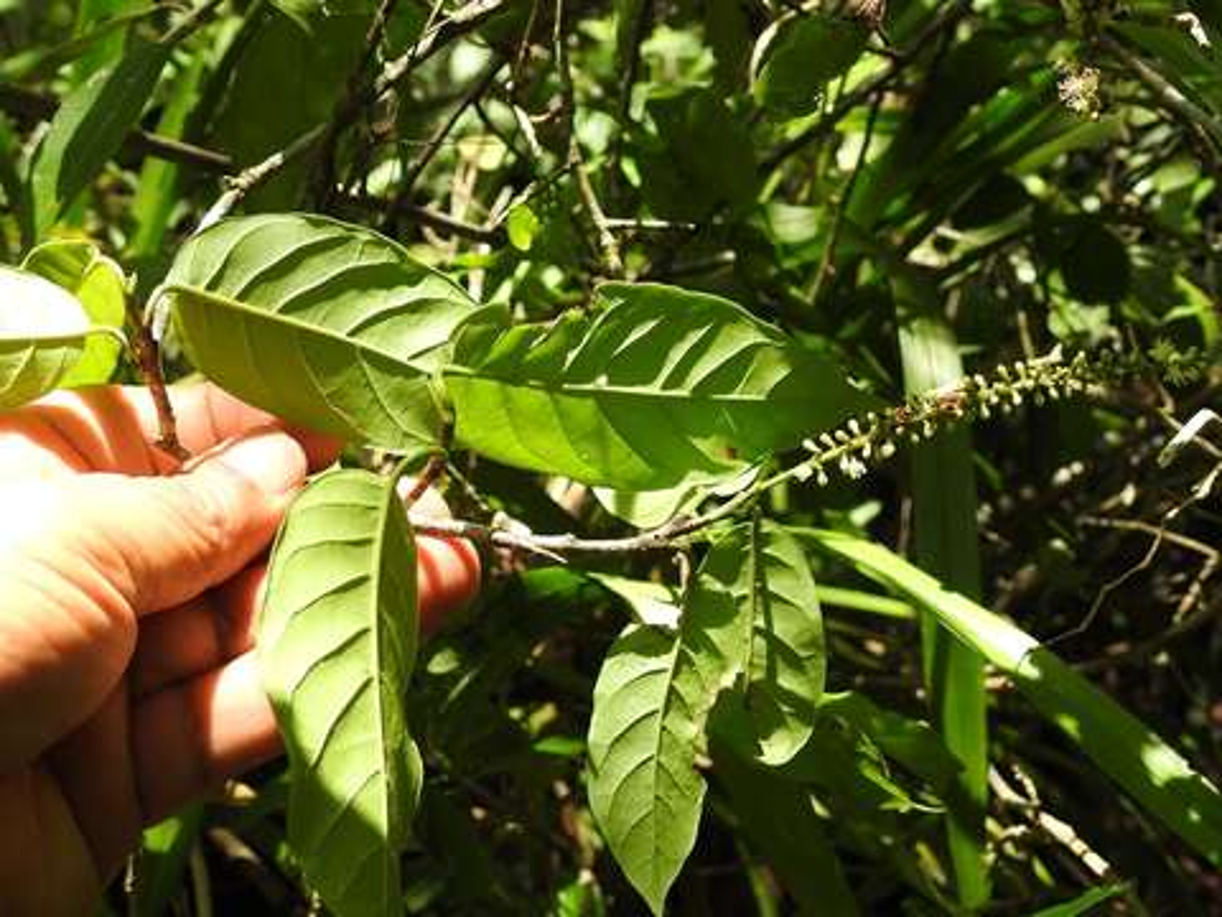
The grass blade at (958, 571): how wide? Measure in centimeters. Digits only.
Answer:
1.3
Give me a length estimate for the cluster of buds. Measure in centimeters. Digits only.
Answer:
7.9
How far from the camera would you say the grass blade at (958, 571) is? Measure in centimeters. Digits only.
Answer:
52.7
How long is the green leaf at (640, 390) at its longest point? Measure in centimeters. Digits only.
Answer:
7.6
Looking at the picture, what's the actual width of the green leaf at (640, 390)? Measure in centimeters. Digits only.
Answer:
3.7
